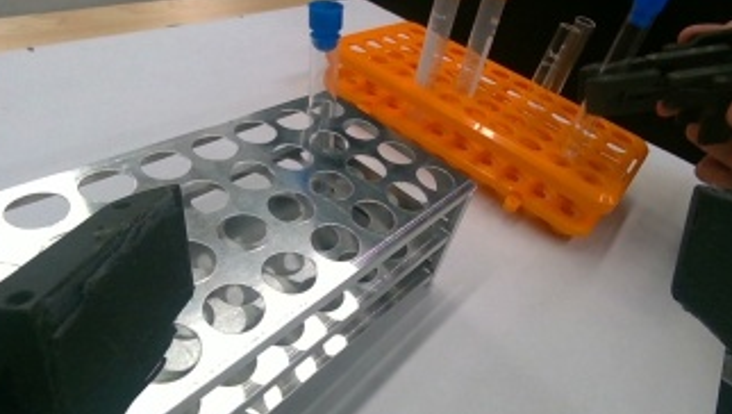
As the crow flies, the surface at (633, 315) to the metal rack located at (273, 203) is 0.24 meters.
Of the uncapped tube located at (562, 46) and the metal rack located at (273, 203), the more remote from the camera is the uncapped tube.
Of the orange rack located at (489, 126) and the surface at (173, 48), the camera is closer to the orange rack located at (489, 126).
